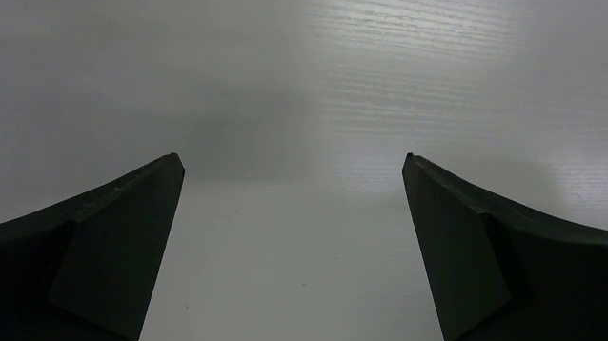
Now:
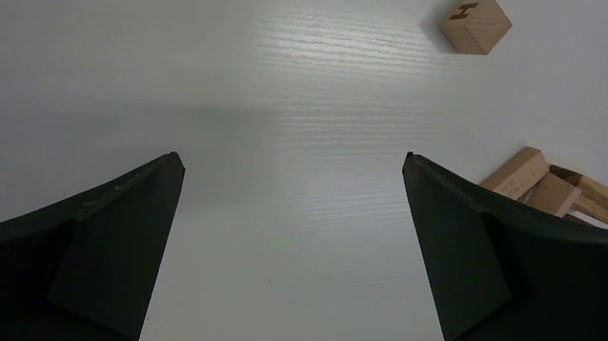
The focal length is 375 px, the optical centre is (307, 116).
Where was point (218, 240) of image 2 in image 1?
[255, 242]
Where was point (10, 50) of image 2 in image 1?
[63, 54]
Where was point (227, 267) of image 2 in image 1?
[262, 267]
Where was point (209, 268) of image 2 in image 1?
[245, 267]
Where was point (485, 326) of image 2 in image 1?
on the gripper
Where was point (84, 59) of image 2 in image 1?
[130, 64]
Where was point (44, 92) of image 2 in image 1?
[93, 95]
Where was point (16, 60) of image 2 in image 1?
[69, 64]
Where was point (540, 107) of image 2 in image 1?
out of view
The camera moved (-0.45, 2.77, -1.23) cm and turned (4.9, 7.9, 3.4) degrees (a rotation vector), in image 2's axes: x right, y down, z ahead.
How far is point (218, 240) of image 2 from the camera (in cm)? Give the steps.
Same point in image 1: (255, 242)
Lens distortion: small
Without the rotation = (255, 242) rotated by (-4.9, -7.9, -3.4) degrees = (207, 288)
Parallax in y = 288 - 240 = 48 px
Pixels from centre = 288 - 116 = 172 px
Depth = (focal length × move down - pixels from centre × move ahead) / parallax = (375 × 2.77 - 172 × (-1.23)) / 48 = (1038.75 - (-211.56)) / 48 = 1250.31 / 48 = 26.0 cm
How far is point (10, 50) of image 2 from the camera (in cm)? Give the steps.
Same point in image 1: (63, 54)
Lens distortion: small
Without the rotation = (63, 54) rotated by (-4.9, -7.9, -3.4) degrees = (-18, 99)
Parallax in y = 99 - 50 = 49 px
Pixels from centre = 99 - 116 = -17 px
Depth = (focal length × move down - pixels from centre × move ahead) / parallax = (375 × 2.77 - (-17) × (-1.23)) / 49 = (1038.75 - 20.91) / 49 = 1017.84 / 49 = 20.8 cm
